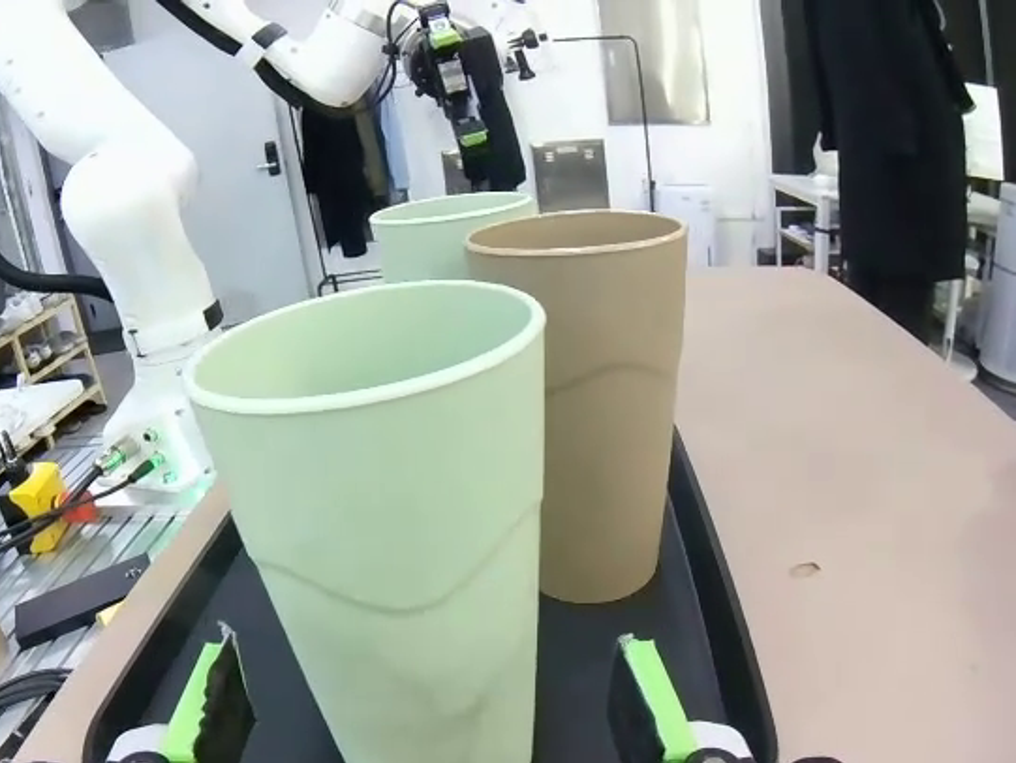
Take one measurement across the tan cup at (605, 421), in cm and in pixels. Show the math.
True size ≈ 16.8 cm
Endpoints: (571, 212), (634, 590)
Apparent size = √((634 − 571)² + (590 − 212)²) = 383 px
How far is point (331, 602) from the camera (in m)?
0.151
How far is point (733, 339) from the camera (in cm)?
55.8
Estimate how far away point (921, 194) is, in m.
1.429
